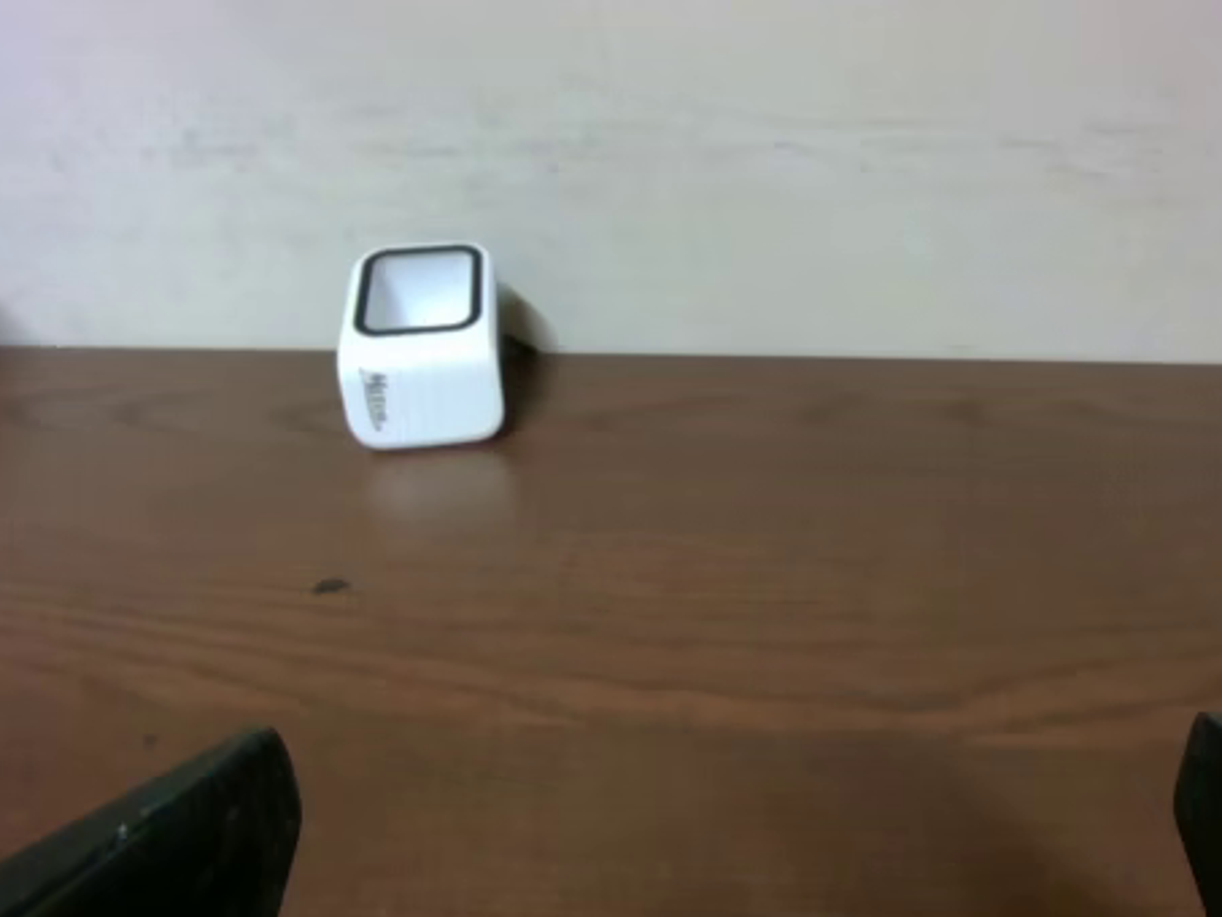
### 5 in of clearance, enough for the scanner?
yes

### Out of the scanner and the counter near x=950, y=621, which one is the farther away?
scanner

